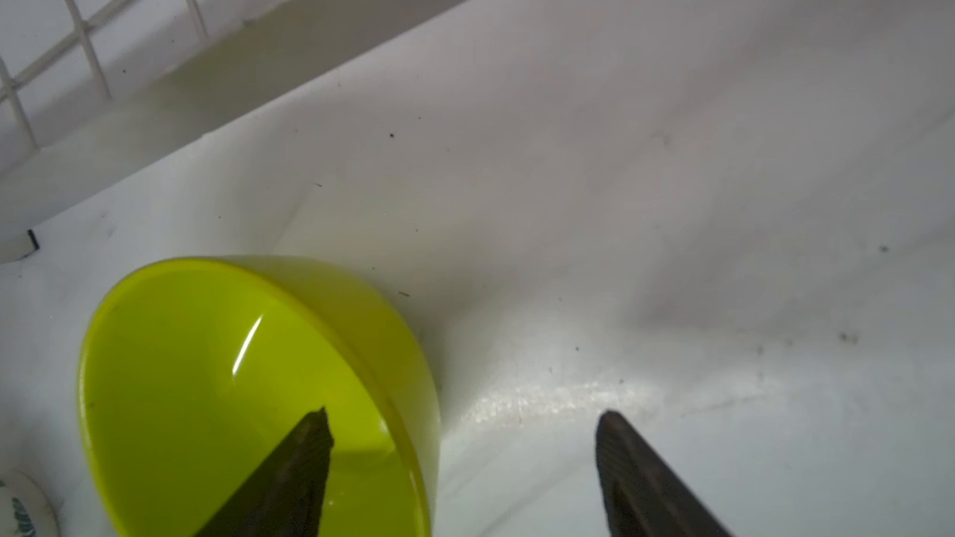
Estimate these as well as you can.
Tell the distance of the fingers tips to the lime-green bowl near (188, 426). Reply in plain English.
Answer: That's about 10.9 cm.
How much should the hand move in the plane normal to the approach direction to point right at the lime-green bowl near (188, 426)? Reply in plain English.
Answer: It's 9.5 cm left and 4.1 cm down.
